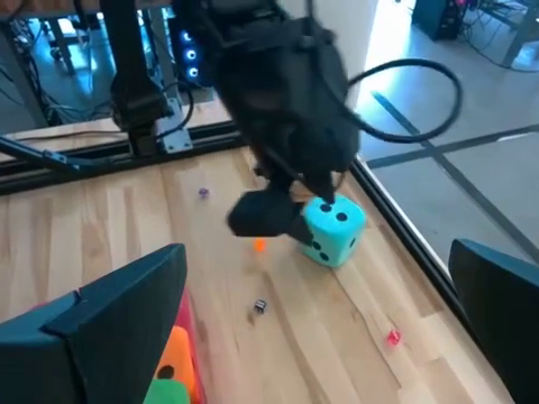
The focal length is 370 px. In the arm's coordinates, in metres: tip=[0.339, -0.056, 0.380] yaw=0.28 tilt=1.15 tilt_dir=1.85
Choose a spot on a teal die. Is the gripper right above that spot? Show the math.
Teal die: pixel (332, 229)
Where the gripper would land: below the image
Offset right in the image ~ 0.049 m
Offset up in the image ~ 0.278 m
Image right, in the arm's axes = (cos(yaw), sin(yaw)) = (cos(0.28), sin(0.28)) = (0.961, 0.276)
Image up, in the arm's axes = (-sin(yaw), cos(yaw)) = (-0.276, 0.961)
Move = offset right * image right + offset up * image up = 0.049 * (0.961, 0.276) + 0.278 * (-0.276, 0.961) = (-0.030, 0.281) m
New position = tip + move = (0.339, -0.056) + (-0.030, 0.281) = (0.309, 0.225) m
Length of the move = sqrt((-0.030)**2 + 0.281**2) = 0.283 m
Lined up (within 0.02 m)? 0.283 >= 0.02, so no
